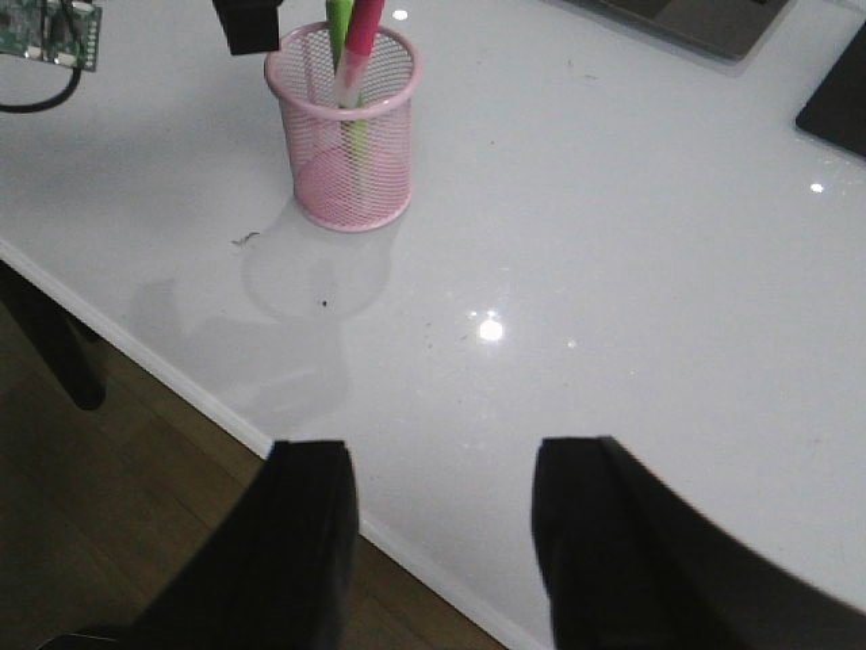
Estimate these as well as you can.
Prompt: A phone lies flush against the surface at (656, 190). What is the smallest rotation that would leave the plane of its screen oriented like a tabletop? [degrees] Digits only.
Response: 0

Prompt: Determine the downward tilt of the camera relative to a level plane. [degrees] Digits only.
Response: 57

